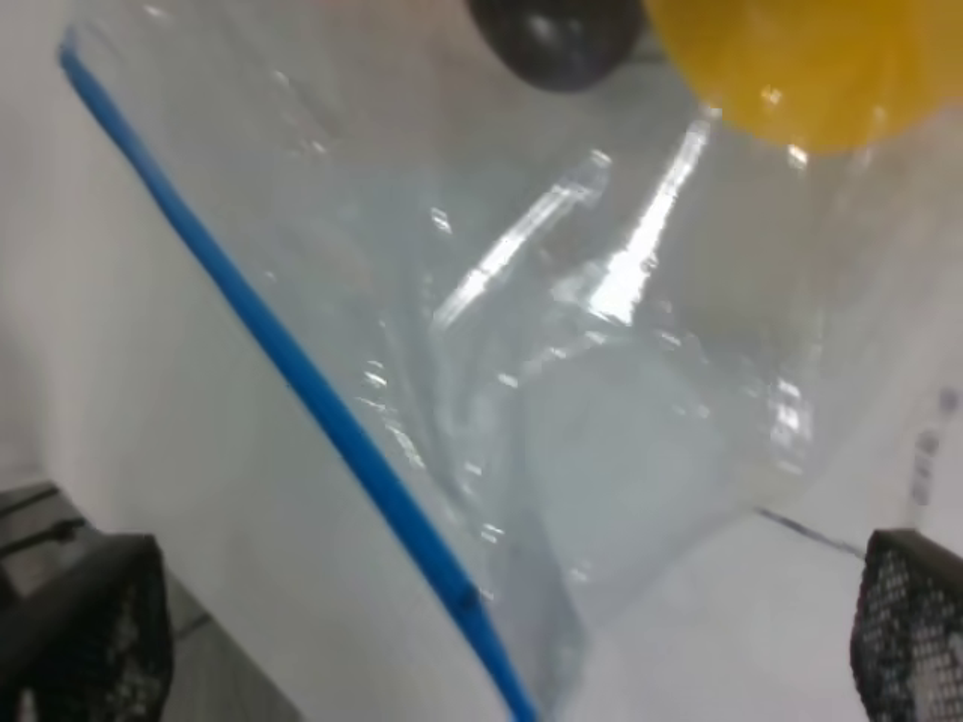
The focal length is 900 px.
**Question:** Tell me whether the yellow fruit at (811, 62) is left or right of the end effector.
(a) left (b) right
**Answer:** (b) right

**Question:** Tell me whether the bag at (602, 391) is left or right of the end effector.
(a) left (b) right
**Answer:** (b) right

**Question:** Tell me whether the strip at (300, 375) is left or right of the end effector.
(a) left (b) right
**Answer:** (a) left

**Question:** What's the distance to the yellow fruit at (811, 62) from the camera position?
(a) 29.5 centimeters (b) 20.4 centimeters
**Answer:** (b) 20.4 centimeters

**Question:** Find how much the yellow fruit at (811, 62) is above or below the end effector axis, per the wrist camera.
(a) down: 5.9 centimeters (b) up: 5.9 centimeters
**Answer:** (b) up: 5.9 centimeters

**Question:** How far forward along the gripper's pointing direction does the bag at (602, 391) sit relative to the gripper's fingertips?
(a) 6.5 centimeters (b) 14.1 centimeters
**Answer:** (b) 14.1 centimeters

